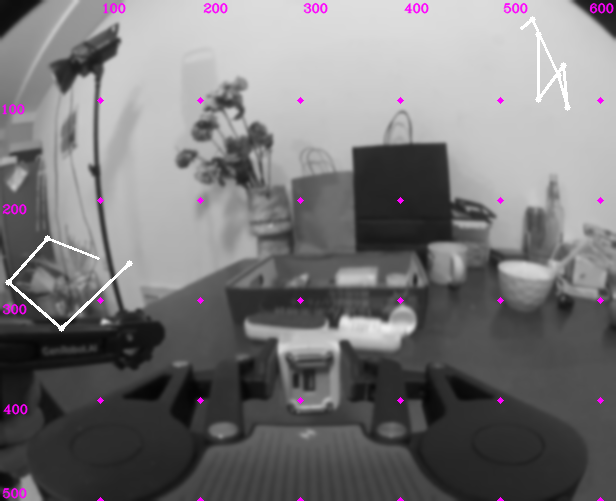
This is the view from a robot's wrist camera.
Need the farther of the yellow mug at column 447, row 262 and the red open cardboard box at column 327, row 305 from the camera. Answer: I think the yellow mug.
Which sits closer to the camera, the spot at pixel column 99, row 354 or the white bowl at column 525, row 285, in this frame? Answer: The spot at pixel column 99, row 354.
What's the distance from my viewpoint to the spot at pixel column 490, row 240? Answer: Roughly 71.6 cm.
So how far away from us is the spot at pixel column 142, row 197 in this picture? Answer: Estimated at 118.6 cm.
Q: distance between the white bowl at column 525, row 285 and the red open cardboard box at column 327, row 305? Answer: Best guess: 34.0 cm.
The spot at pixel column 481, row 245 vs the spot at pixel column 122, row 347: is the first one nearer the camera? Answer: No.
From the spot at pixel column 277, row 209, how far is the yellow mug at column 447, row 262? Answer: Looks like 50.4 cm.
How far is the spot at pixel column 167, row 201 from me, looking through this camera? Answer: The spot at pixel column 167, row 201 sits about 112.6 cm away.
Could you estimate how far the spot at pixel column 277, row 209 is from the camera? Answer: 83.3 cm.
